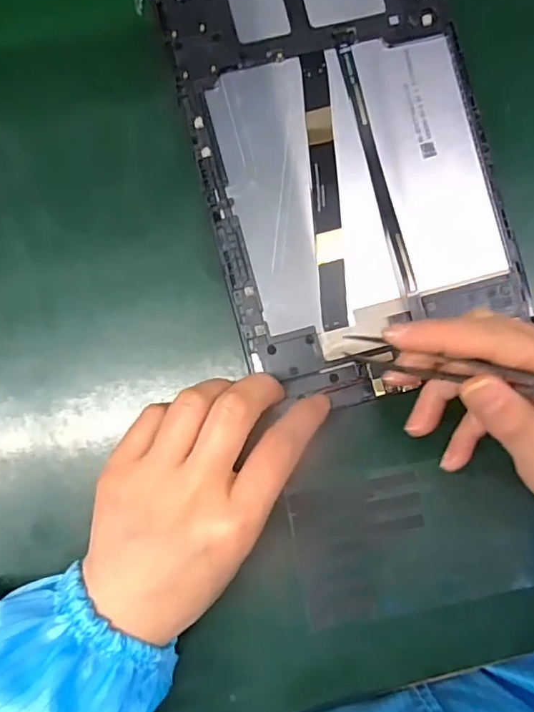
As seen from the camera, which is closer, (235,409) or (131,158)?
(235,409)

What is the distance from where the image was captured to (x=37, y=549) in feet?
0.984

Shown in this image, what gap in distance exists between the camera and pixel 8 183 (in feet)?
1.040

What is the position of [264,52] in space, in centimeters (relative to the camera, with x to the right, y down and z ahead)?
(-0.1, -15.8, 29.1)

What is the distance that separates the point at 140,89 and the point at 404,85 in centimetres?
14.6

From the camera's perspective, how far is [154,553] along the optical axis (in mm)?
232

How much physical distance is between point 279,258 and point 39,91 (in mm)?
170

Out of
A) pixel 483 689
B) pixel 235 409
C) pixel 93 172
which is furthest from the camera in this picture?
pixel 93 172

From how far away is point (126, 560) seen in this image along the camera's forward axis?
236 mm

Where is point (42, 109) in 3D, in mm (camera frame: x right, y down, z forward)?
(-125, -137, 322)

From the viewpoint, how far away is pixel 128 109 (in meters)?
0.315

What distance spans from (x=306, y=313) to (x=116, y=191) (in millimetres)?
130

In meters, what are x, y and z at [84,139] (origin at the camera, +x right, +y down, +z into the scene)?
(-0.101, -0.120, 0.318)

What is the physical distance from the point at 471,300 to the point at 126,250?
0.628 ft

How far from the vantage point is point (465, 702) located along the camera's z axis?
261 millimetres

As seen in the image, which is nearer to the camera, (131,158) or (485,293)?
(485,293)

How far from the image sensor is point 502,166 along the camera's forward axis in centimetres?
30.5

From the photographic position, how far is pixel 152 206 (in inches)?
12.28

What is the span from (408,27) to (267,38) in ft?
0.249

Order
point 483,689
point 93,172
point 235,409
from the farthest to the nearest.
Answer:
point 93,172 → point 483,689 → point 235,409

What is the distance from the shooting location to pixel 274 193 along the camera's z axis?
28.4 cm

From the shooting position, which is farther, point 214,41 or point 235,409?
point 214,41

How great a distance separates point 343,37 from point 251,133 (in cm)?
7.1
